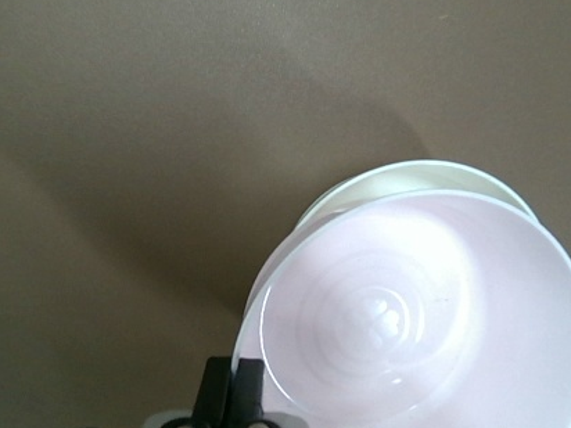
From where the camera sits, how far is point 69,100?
0.735 ft

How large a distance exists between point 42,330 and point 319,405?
132mm

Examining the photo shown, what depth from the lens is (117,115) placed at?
0.228m

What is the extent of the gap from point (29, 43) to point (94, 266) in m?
0.101

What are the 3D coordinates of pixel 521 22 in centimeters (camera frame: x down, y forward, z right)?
(-8.5, 23.7, 10.5)

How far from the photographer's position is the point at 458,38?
236 mm

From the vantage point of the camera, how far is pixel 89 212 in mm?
237

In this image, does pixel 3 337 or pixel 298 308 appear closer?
pixel 298 308

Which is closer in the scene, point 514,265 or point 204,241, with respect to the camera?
point 514,265

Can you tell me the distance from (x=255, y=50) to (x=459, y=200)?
107 millimetres

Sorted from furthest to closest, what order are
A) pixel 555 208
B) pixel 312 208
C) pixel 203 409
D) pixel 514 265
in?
pixel 555 208, pixel 312 208, pixel 514 265, pixel 203 409

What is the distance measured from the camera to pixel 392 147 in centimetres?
24.5

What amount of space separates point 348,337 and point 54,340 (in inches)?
5.39

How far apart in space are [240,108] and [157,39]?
0.046 meters

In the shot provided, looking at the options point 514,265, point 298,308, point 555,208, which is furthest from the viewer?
point 555,208

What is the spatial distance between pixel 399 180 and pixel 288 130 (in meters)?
0.053

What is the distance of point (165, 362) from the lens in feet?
0.849

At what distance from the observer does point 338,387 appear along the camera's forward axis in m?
0.218

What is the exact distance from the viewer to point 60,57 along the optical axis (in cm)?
21.9

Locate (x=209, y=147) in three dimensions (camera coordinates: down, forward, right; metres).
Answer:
(-0.030, 0.236, -0.034)

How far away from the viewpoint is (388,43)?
23.3 cm

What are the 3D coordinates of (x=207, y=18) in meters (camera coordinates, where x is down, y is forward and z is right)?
(-0.083, 0.222, -0.033)

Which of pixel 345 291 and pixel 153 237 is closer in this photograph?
pixel 345 291
